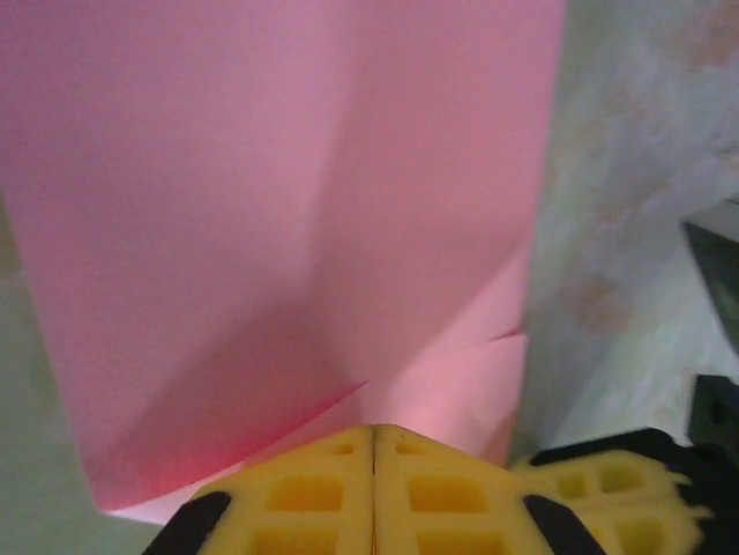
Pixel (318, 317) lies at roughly 8.6 centimeters from the camera.
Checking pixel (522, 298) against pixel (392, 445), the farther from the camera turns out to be pixel (522, 298).
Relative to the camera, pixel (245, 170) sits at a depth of 7.1 centimeters.
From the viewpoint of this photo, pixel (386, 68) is 8.3 centimeters away.
